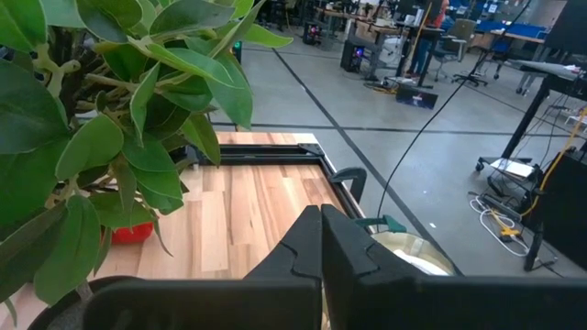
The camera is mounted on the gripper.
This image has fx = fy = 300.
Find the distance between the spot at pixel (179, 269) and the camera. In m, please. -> 0.458 meters
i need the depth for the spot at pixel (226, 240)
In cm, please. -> 52.2 centimeters
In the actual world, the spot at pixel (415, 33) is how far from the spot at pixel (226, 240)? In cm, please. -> 466.0 centimeters
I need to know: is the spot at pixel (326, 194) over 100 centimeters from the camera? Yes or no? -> no
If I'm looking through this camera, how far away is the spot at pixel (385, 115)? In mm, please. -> 3669 millimeters
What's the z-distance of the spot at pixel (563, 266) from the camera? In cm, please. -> 181.0 centimeters
